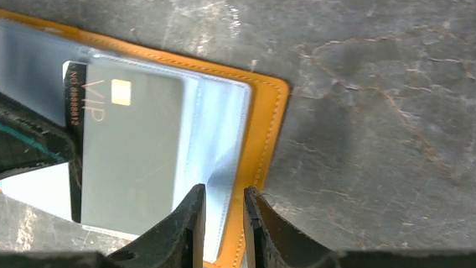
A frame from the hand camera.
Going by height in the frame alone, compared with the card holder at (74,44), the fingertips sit lower.
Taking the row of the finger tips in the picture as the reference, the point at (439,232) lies below it.
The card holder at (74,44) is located 3.8 inches from the end effector's fingertips.
